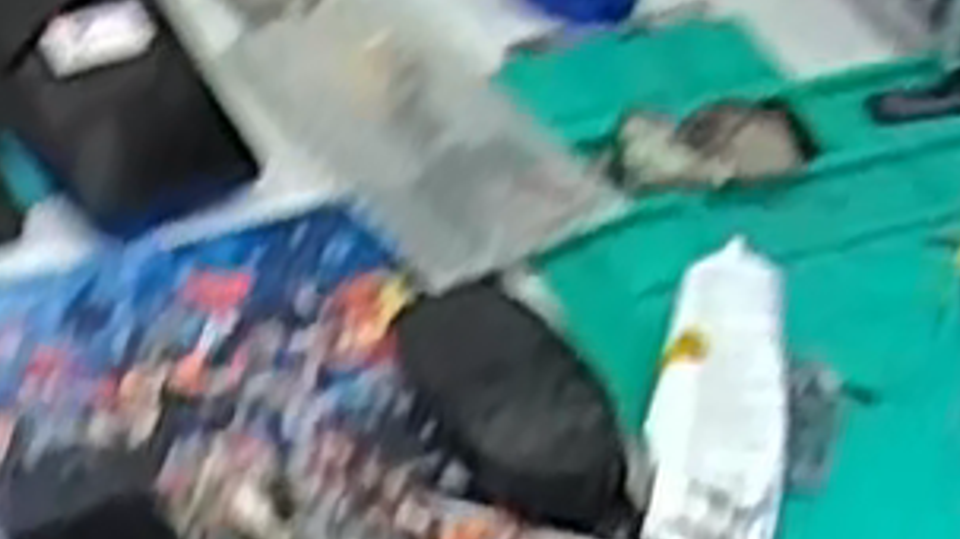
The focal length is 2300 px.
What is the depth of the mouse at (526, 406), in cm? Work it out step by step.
Edges: (436, 292), (609, 535)
Real span ~ 10.8 cm
Span in the image = sqrt((609 - 436)**2 + (535 - 292)**2) = 298 px
Distance = focal length * real span / span in the image = 2300 * 10.8 / 298 = 83.4 cm
